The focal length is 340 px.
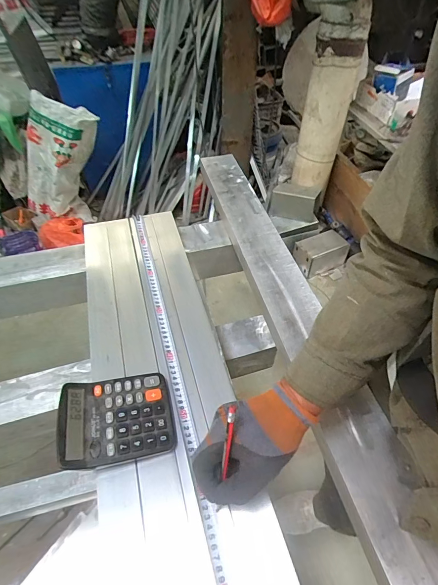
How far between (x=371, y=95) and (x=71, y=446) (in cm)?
185.0

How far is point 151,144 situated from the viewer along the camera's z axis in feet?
6.31

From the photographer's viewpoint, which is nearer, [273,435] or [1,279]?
[273,435]

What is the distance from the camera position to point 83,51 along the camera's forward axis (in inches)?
64.39

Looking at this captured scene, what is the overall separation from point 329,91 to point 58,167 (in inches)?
50.49

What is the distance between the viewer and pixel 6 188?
1884mm

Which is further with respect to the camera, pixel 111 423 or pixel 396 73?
pixel 396 73

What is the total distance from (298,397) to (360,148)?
226.2cm

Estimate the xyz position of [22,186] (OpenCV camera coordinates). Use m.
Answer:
(-1.032, -0.557, 1.804)

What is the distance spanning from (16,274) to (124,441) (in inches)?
19.22

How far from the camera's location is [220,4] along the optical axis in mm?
1500

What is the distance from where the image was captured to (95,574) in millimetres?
903

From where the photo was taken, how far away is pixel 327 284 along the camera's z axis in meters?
1.72

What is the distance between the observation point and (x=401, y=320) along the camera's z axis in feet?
1.21

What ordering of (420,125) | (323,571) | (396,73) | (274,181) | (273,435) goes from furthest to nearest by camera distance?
(274,181), (396,73), (323,571), (273,435), (420,125)

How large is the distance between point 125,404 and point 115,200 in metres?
1.76

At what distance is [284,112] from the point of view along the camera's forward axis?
257.0 centimetres

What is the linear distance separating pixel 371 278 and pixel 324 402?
0.482ft

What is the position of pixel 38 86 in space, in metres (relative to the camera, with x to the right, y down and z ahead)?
(-0.933, -1.063, 1.778)

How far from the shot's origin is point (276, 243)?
0.76 m

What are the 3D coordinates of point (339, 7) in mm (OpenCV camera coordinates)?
(445, -1049, 1264)

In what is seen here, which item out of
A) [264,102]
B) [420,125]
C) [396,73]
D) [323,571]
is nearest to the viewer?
[420,125]
